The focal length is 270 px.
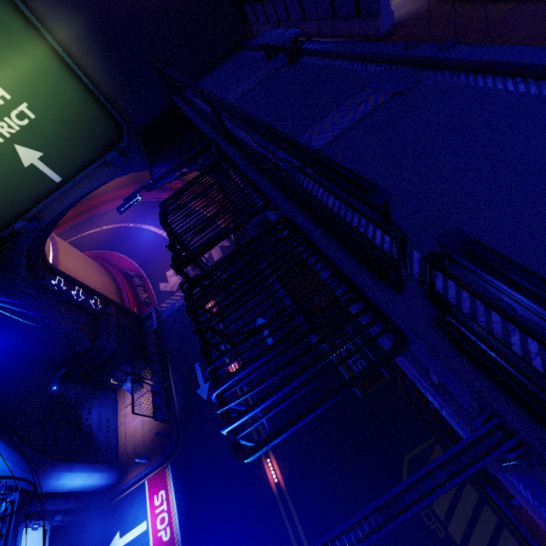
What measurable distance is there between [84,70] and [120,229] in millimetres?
31598

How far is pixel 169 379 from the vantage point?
20094 mm

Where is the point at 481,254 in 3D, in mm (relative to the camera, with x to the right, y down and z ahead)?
(1006, -88, 1316)

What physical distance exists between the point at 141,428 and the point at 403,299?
21609 millimetres

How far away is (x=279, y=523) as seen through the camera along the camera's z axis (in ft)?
41.8

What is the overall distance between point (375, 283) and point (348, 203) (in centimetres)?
95

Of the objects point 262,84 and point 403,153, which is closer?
point 403,153

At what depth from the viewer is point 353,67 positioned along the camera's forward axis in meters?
6.23

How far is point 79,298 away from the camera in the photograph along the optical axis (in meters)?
19.8

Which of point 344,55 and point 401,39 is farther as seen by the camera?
point 344,55

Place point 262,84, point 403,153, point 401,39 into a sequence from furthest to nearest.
point 262,84
point 401,39
point 403,153

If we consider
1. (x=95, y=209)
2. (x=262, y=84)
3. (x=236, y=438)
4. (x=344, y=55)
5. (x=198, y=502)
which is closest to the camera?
(x=236, y=438)

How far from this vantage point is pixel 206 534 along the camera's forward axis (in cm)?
1375

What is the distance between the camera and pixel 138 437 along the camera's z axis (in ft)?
60.1

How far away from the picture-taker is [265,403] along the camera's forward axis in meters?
2.99

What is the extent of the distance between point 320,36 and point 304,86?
8.37ft

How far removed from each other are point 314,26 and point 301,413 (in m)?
9.99

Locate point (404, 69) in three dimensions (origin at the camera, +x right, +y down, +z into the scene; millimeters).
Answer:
(2510, -3875, 5199)

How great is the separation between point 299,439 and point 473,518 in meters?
7.43

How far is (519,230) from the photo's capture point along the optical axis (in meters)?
2.70

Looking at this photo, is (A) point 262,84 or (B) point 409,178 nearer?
(B) point 409,178

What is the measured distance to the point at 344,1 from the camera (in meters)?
6.52

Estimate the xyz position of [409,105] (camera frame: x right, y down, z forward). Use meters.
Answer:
(2.28, -2.81, 4.57)
